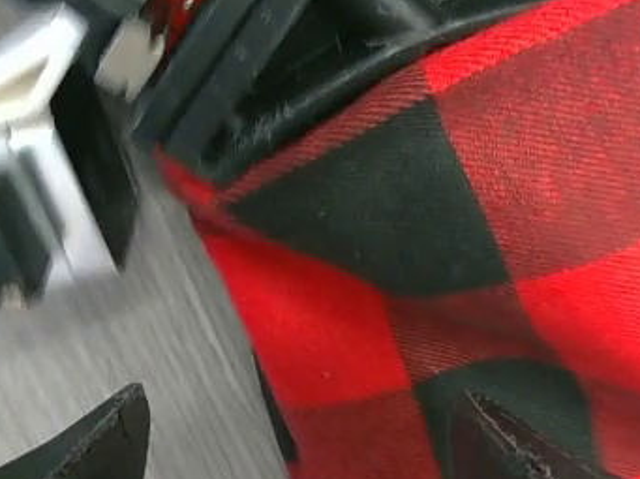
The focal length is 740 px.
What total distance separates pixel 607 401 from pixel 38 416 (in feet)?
0.502

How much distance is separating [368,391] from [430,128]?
0.202 ft

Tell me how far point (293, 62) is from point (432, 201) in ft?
0.110

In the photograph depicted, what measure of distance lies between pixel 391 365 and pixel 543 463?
59 mm

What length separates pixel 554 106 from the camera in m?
0.127

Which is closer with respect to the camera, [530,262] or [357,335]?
[530,262]

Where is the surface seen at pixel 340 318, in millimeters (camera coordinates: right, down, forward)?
(4, 17, 157)

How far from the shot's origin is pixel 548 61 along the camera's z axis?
0.409 ft

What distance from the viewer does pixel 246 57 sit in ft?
0.354

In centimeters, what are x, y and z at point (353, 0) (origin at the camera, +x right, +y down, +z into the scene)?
(0.5, -3.6, 11.5)

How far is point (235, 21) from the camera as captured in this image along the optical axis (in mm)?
106

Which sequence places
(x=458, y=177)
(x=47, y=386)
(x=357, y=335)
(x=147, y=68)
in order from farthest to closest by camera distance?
1. (x=47, y=386)
2. (x=357, y=335)
3. (x=458, y=177)
4. (x=147, y=68)

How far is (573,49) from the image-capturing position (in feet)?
0.409

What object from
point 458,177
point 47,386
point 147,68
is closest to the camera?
point 147,68

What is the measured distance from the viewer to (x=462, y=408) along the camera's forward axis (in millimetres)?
137

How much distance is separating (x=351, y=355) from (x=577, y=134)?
64 mm

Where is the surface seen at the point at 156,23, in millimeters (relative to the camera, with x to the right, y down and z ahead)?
(-23, -31, 109)

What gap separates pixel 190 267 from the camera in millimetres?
201

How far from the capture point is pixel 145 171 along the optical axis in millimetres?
197

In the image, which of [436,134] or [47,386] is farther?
[47,386]

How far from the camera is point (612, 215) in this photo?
133 mm

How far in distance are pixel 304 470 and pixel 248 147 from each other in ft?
0.284

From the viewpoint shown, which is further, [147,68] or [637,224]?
[637,224]
